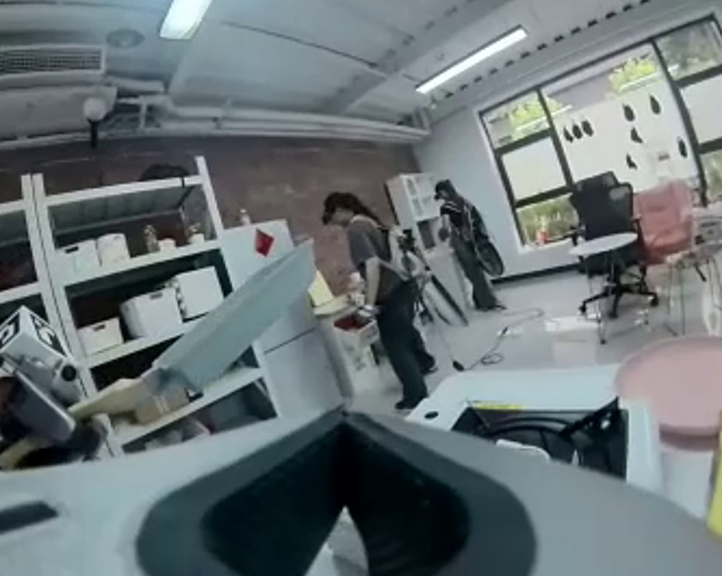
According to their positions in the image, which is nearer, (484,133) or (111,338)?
(111,338)

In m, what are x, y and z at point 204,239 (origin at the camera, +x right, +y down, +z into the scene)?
(-1.054, -0.317, 2.068)

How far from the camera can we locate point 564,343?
2.299 metres

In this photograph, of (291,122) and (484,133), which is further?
(484,133)

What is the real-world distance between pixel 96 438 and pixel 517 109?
5.338 meters

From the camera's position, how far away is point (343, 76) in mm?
3085

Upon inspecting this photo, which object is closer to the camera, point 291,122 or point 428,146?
point 291,122

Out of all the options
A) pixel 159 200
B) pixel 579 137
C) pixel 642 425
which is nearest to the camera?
pixel 642 425

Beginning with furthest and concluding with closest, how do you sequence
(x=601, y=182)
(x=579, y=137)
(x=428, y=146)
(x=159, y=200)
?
(x=428, y=146)
(x=579, y=137)
(x=601, y=182)
(x=159, y=200)

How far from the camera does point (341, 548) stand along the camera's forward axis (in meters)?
0.330

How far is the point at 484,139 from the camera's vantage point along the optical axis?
4.370 m

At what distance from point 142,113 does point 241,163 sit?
3.624 ft

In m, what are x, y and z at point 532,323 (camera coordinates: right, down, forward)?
(1.606, 0.357, 2.887)

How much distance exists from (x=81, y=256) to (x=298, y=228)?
2117mm

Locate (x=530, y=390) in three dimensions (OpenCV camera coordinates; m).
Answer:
(0.323, 0.203, 0.584)

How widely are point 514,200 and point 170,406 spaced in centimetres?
484.7

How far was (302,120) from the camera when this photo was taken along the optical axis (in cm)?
303.1

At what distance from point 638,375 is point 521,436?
11.74 inches

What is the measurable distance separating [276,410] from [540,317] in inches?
98.45

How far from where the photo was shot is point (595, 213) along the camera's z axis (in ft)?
8.658

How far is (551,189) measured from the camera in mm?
4164

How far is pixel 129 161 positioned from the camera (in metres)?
2.184

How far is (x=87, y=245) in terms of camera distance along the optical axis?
4.769ft
